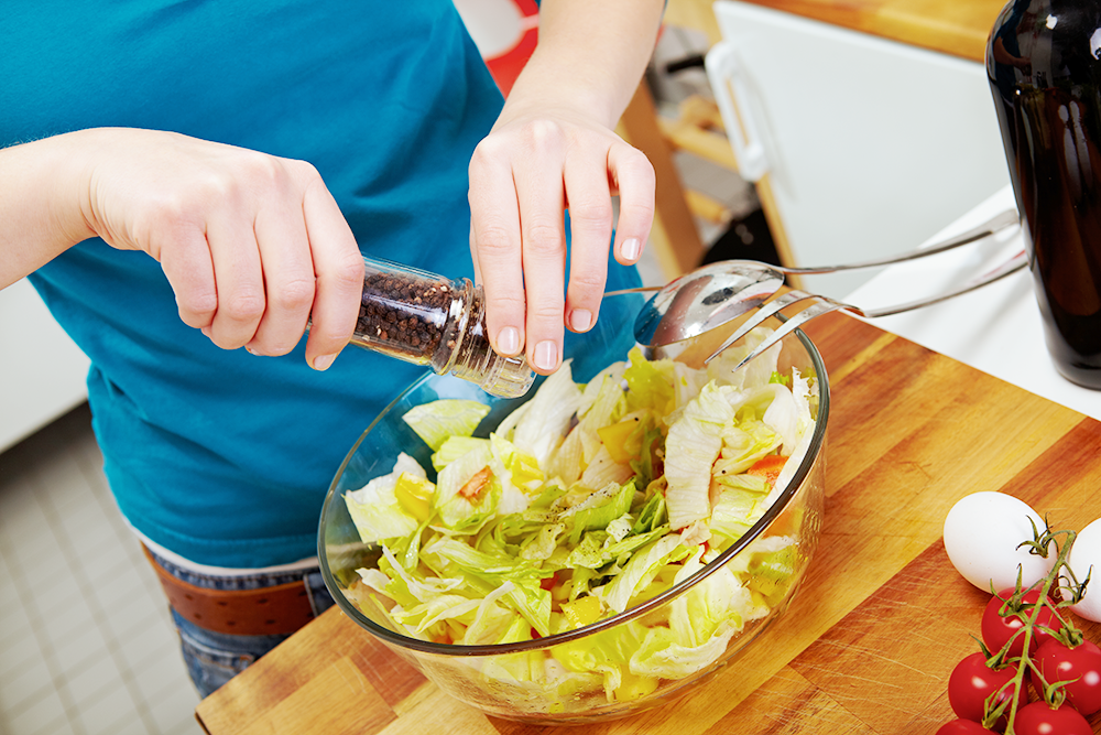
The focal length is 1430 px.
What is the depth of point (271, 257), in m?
0.66
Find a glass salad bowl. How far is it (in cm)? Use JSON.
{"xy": [622, 593], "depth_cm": 67.8}
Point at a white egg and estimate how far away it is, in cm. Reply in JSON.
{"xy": [994, 541], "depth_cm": 67.9}
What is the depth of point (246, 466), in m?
0.90
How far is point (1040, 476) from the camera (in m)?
0.74
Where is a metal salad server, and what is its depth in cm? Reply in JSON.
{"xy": [756, 288], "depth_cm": 77.9}
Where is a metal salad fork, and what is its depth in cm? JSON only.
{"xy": [849, 307], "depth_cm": 75.9}
